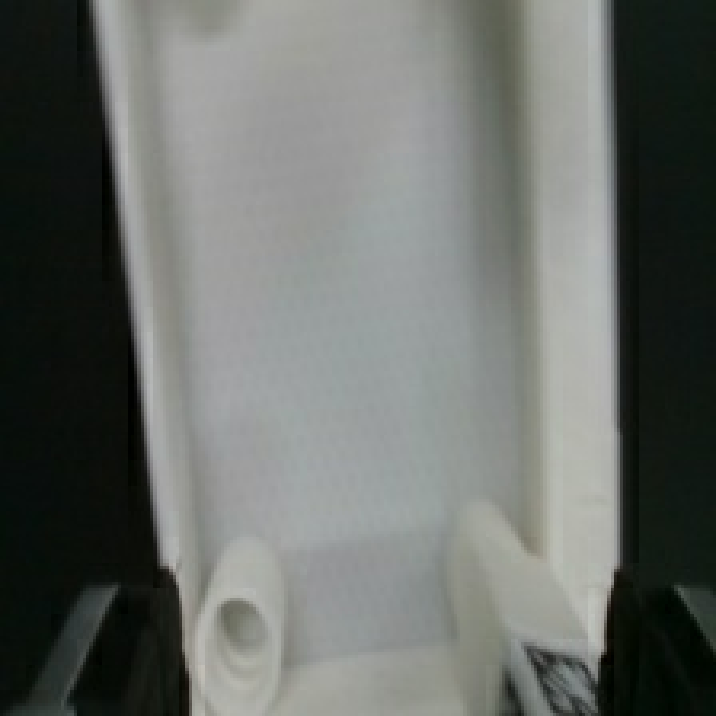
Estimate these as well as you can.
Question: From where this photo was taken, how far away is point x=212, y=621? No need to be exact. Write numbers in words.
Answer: one hundred ninety-nine millimetres

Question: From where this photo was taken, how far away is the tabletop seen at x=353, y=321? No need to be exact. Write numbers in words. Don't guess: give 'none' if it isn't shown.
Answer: two hundred eight millimetres

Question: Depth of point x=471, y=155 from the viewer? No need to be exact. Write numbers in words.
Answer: two hundred two millimetres

